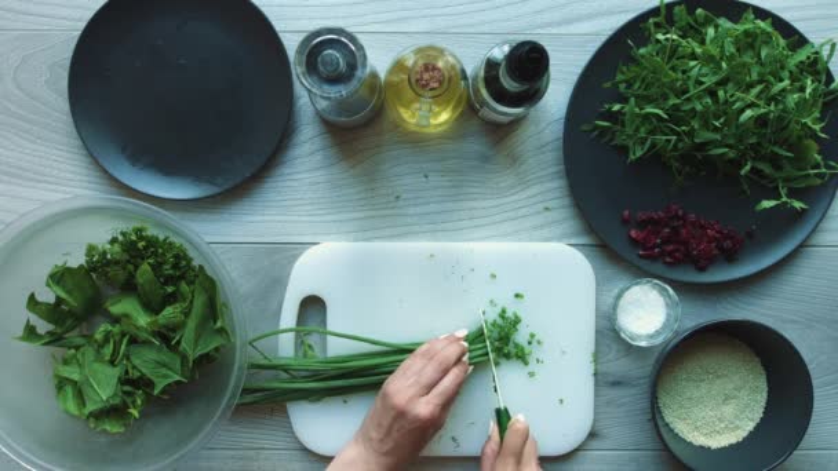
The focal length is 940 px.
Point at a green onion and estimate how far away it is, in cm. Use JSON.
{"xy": [360, 365], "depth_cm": 93.7}
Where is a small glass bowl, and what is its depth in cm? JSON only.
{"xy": [667, 318], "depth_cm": 96.6}
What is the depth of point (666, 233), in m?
0.96
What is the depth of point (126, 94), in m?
0.97
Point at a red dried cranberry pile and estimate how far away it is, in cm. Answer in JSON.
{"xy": [682, 237], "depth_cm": 95.9}
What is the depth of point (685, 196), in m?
0.97
